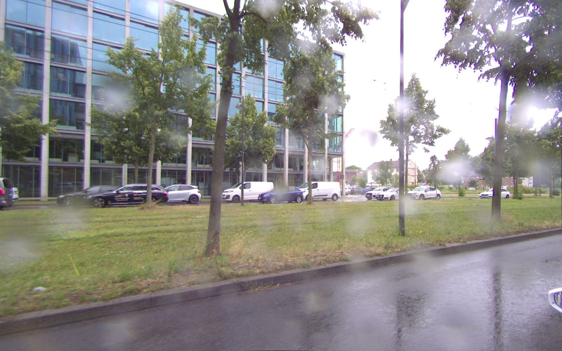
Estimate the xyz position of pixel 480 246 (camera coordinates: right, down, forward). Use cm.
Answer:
(469, 156, 683)

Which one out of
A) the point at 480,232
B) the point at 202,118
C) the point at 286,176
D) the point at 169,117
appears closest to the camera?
the point at 480,232

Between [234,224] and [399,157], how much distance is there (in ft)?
16.8

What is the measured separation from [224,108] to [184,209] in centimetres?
953

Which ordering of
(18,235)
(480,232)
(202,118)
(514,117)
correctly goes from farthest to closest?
(514,117)
(202,118)
(480,232)
(18,235)

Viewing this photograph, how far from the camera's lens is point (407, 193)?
1156 inches

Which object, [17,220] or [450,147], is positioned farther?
[450,147]

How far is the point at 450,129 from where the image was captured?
2447 centimetres

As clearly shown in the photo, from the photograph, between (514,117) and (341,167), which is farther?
(341,167)

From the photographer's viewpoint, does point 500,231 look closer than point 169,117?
Yes

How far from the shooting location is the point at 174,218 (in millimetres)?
10026

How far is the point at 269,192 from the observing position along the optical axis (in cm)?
2394

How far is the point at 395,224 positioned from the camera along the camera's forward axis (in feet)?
28.8

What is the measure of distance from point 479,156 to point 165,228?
63120 millimetres

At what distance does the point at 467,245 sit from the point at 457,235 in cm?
50

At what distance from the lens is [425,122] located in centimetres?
2504

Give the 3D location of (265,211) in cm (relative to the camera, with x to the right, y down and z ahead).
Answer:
(-77, 147, 1284)

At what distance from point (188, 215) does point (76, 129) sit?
97.7ft

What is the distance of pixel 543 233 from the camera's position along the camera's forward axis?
28.1 feet

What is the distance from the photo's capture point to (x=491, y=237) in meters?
7.25

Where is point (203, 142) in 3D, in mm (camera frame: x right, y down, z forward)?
(-10912, -4611, 39405)

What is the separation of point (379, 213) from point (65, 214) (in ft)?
40.6

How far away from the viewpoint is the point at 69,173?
33.6 metres
